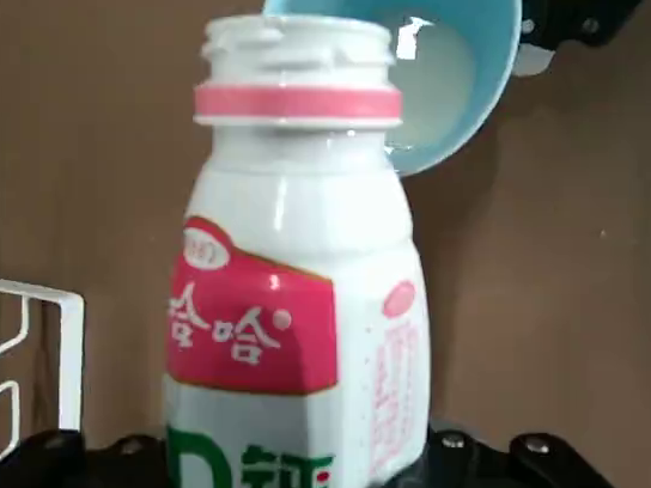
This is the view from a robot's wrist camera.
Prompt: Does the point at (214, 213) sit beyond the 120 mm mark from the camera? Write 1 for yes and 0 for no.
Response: 0

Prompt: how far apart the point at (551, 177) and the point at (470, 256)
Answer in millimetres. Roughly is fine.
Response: 49

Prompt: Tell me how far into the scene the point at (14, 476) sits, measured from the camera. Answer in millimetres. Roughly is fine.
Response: 92

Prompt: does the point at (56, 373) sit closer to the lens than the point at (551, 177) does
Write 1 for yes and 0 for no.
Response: 0

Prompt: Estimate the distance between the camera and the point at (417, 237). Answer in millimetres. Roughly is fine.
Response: 216

